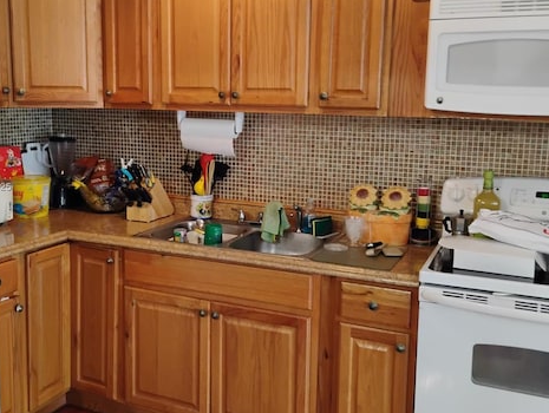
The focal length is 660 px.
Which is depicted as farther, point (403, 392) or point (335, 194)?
point (335, 194)

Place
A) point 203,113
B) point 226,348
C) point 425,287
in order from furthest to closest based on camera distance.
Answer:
point 203,113 → point 226,348 → point 425,287

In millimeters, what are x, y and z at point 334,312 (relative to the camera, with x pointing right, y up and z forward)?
(216, -381, 2419)

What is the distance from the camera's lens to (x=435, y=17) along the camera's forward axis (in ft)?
7.66

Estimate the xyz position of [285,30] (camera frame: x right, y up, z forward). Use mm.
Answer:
(41, 690, 2578)

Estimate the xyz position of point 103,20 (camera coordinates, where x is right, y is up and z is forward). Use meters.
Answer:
(-0.76, 0.83, 2.90)

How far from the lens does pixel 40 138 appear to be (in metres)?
3.42

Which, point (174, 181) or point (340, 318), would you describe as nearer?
point (340, 318)

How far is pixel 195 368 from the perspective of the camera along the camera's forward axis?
269 cm

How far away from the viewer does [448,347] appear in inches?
87.5

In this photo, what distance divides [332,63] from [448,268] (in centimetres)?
88

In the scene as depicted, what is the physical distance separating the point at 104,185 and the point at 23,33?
2.59 feet

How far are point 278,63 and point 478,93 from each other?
770 millimetres

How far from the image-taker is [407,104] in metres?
2.48

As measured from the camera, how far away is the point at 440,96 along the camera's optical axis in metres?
2.38

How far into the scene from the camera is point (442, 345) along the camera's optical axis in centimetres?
223

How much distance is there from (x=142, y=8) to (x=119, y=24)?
135 millimetres

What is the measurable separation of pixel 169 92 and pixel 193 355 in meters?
1.11

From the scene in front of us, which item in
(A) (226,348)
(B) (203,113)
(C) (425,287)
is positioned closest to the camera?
(C) (425,287)

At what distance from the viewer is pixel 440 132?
2.73 m

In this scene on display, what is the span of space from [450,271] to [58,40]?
1902 mm

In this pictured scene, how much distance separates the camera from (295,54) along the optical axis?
2.57 meters

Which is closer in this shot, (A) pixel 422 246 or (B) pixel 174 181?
(A) pixel 422 246
